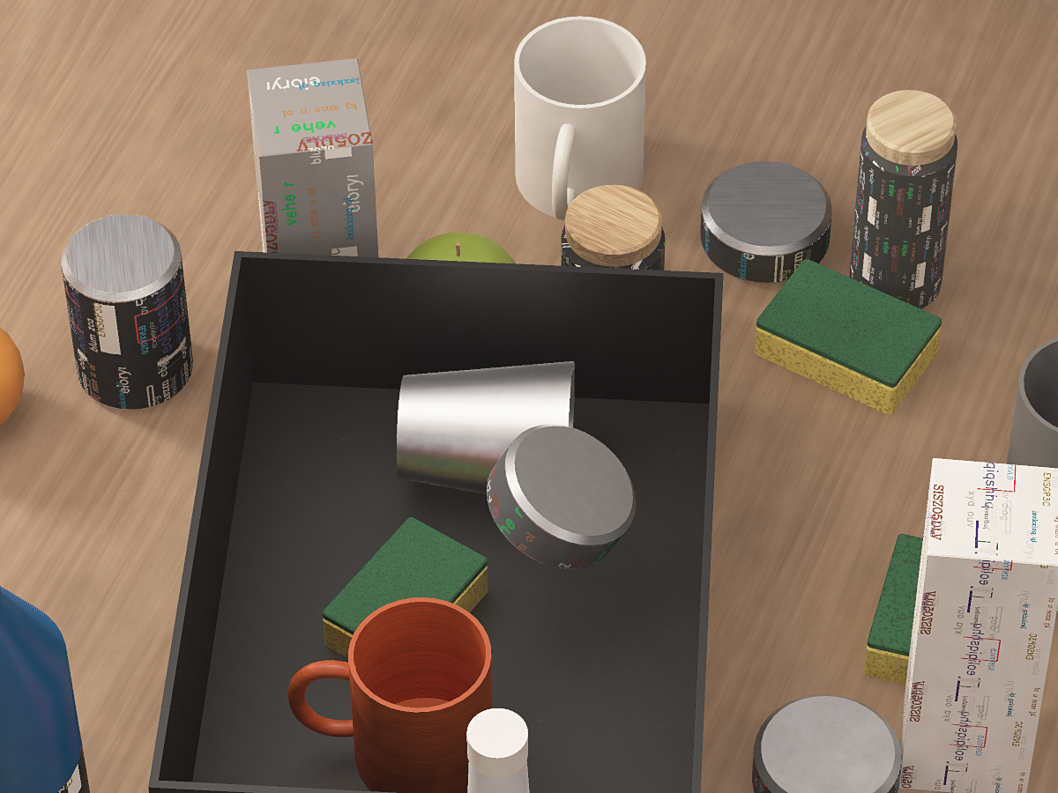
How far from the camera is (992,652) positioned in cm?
207.7

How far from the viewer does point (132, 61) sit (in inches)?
101.74

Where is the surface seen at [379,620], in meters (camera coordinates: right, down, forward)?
(-0.086, 0.129, 2.149)

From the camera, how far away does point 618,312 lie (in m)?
2.31

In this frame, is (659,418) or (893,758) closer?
(893,758)

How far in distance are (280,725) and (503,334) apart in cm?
29.5

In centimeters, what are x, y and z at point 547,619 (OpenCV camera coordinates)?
(1.1, 13.5, 226.2)

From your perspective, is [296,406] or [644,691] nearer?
[644,691]

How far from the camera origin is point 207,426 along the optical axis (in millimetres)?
2210

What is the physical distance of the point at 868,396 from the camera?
236.7 cm

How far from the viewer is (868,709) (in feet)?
7.15

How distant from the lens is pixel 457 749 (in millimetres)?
2136

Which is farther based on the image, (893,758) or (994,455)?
(994,455)

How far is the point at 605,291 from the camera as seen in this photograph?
230.1 cm

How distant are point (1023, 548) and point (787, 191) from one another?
0.49 metres

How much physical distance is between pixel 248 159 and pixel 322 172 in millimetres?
252

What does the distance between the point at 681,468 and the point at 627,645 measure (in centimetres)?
14.3
